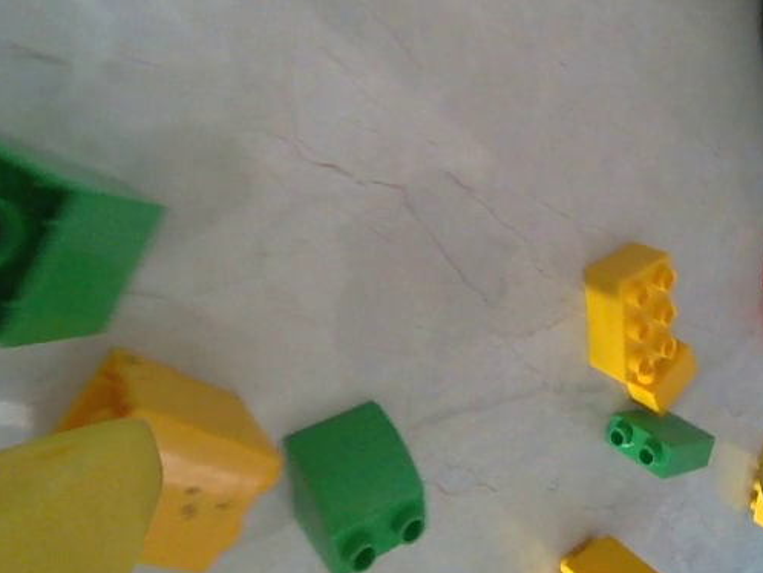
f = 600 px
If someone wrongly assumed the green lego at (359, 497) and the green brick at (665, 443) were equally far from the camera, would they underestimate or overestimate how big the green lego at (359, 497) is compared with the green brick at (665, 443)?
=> overestimate
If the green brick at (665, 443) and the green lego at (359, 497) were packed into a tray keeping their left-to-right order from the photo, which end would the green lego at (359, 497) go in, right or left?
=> left
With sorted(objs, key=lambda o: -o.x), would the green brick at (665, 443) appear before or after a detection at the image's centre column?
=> before
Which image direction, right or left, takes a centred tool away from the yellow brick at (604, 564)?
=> left
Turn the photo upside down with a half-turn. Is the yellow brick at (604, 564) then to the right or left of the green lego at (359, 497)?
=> left
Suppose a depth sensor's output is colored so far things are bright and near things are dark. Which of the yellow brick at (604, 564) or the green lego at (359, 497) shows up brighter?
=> the yellow brick
